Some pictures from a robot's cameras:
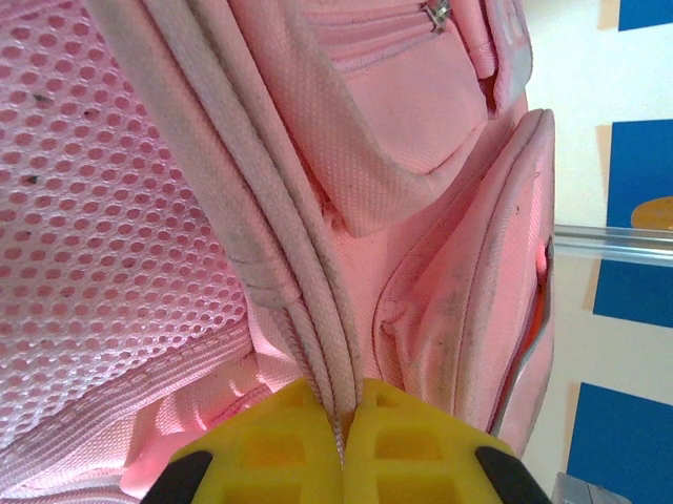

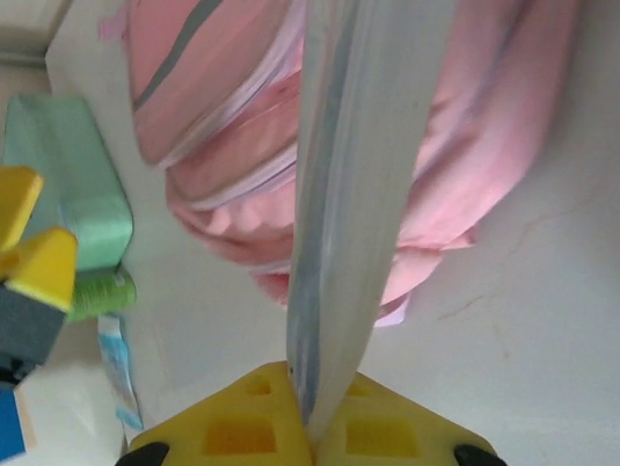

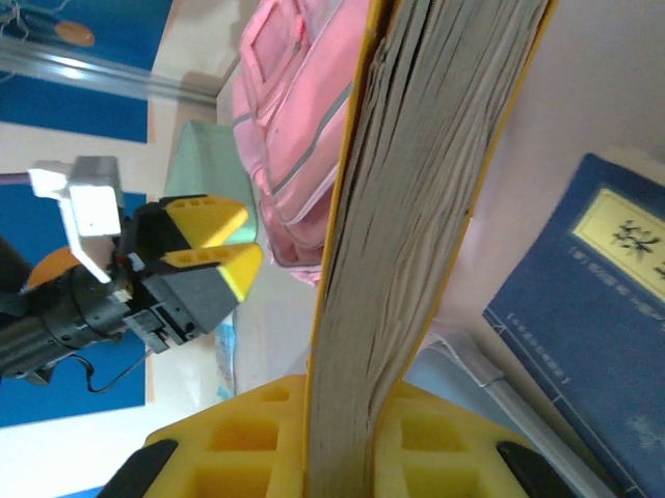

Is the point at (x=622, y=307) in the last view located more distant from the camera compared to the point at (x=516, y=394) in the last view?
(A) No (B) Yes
(A)
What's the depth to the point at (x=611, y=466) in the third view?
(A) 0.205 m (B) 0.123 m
(A)
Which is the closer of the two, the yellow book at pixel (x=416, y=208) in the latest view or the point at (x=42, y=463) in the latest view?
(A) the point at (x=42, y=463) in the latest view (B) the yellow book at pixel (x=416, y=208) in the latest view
(B)
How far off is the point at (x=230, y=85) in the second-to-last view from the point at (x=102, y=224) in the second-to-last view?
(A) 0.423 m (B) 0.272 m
(A)
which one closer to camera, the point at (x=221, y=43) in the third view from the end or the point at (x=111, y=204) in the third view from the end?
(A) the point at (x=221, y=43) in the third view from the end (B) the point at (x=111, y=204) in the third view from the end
(A)
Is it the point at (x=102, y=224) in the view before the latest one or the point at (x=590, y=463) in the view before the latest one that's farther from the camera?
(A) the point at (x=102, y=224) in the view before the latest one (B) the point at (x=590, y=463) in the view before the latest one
(A)
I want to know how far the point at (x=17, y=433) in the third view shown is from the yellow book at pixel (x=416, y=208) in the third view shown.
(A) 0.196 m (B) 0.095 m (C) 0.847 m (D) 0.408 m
(C)
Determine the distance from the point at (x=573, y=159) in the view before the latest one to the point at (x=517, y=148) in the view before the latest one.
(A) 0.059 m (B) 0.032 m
(B)
